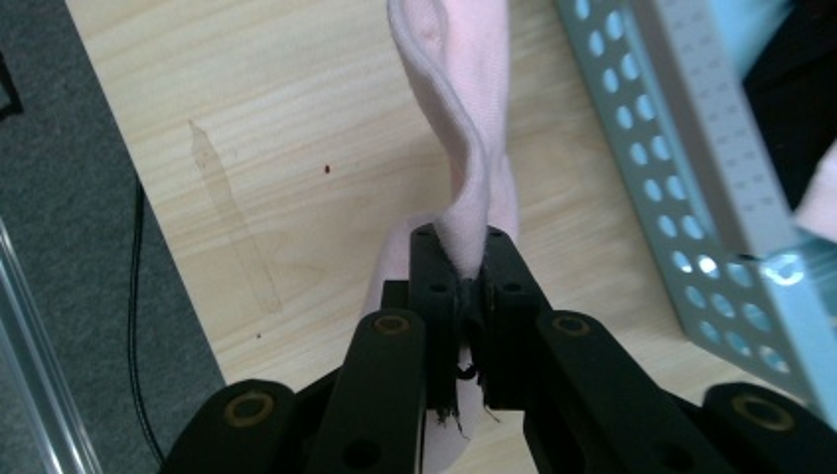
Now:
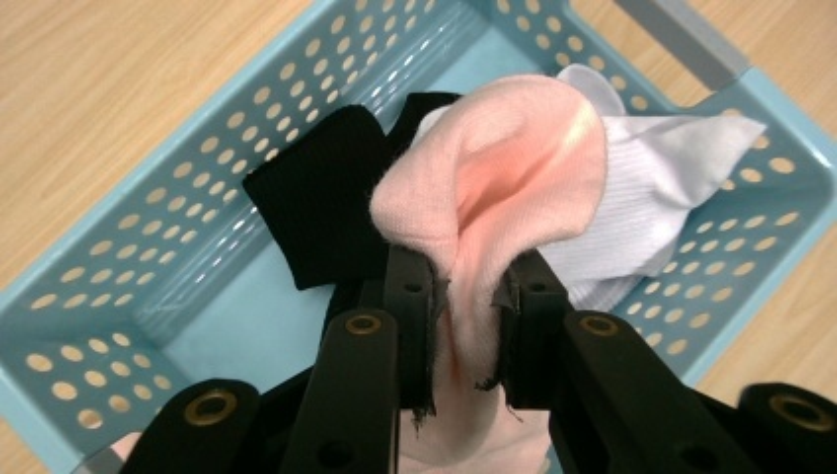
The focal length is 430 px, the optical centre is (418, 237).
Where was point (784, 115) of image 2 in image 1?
out of view
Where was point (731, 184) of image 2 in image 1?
out of view
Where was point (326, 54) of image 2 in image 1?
out of view
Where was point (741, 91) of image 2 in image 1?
out of view
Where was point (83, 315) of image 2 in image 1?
out of view
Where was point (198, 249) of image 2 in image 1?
out of view
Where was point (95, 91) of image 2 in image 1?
out of view
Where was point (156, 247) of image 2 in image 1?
out of view
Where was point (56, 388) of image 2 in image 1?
out of view
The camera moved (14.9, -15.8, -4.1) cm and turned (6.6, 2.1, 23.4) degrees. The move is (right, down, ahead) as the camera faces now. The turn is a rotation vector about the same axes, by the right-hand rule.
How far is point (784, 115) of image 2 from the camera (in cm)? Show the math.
In image 1: out of view, so can't triangulate
Estimated depth ≈ 17.4 cm
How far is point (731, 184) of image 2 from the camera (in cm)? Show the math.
In image 1: out of view, so can't triangulate
Estimated depth ≈ 21.4 cm
